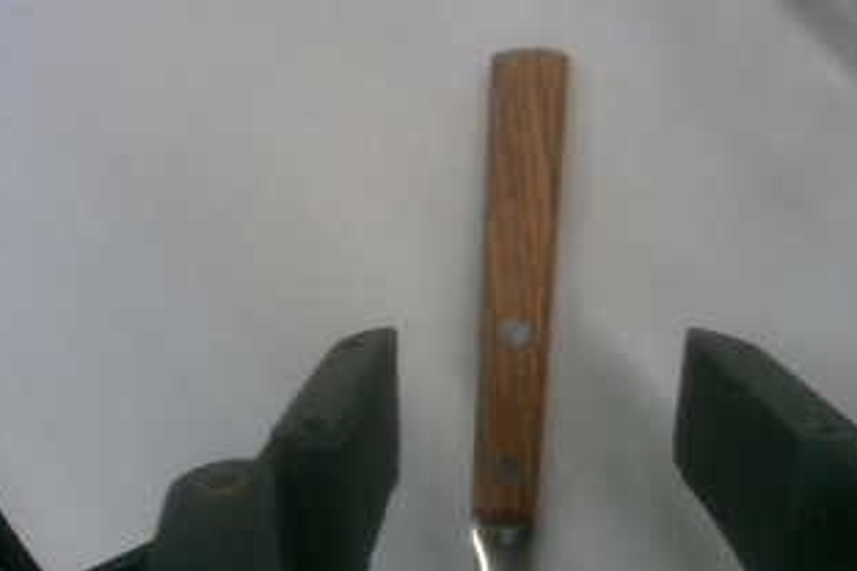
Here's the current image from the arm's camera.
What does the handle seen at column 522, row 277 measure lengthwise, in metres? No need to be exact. approx. 0.10 metres
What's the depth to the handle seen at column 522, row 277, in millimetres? approx. 122 millimetres
